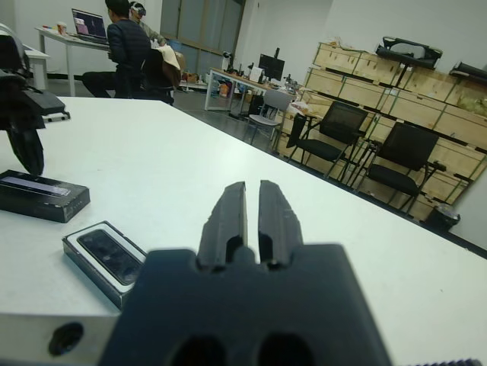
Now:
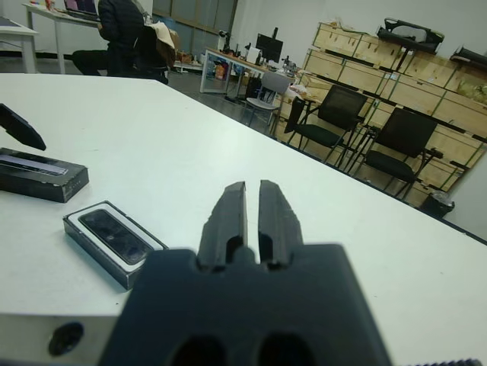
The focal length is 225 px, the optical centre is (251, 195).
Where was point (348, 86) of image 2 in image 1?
[348, 102]
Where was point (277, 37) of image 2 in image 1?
[279, 57]
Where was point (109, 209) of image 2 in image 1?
[108, 229]
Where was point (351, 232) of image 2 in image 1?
[349, 249]
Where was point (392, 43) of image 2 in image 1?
[391, 60]
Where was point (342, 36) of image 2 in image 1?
[341, 54]
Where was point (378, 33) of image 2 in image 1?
[377, 51]
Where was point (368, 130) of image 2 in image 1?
[370, 144]
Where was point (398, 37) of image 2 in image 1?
[397, 54]
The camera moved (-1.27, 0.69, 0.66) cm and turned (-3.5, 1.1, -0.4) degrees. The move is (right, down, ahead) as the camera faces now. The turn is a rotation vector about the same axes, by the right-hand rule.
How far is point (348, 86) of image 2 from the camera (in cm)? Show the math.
Same point in image 1: (348, 102)
Lens distortion: small
Corrected for the turn = (348, 102) rotated by (3.5, -1.1, 0.4) degrees = (346, 87)
Shift in x = 346 − 348 = -2 px, too small to triangulate
Estimated depth ≈ 281.3 cm
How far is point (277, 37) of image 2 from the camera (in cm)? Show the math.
Same point in image 1: (279, 57)
Lens distortion: small
Corrected for the turn = (279, 57) rotated by (3.5, -1.1, 0.4) degrees = (277, 38)
Shift in y = 38 − 37 = 1 px, too small to triangulate
Estimated depth ≈ 402.8 cm
